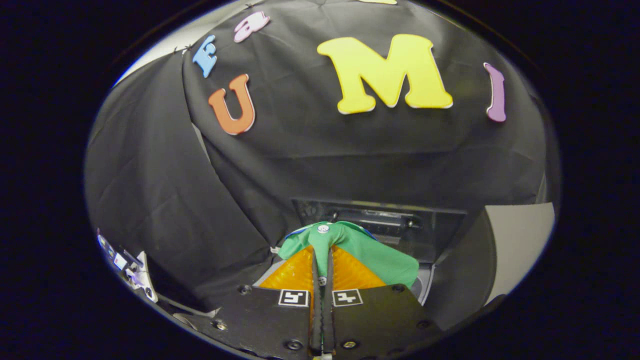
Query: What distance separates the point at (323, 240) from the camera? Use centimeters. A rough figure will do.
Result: Estimated at 14 cm.
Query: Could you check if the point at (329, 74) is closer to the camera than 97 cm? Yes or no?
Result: Yes
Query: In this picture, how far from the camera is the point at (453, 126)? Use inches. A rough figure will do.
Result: About 15 in.
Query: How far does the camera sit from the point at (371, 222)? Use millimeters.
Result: The camera is 288 mm from the point at (371, 222).
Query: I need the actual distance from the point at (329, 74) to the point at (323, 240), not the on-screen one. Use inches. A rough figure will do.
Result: Around 21 in.
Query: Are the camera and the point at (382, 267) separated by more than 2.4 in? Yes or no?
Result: Yes
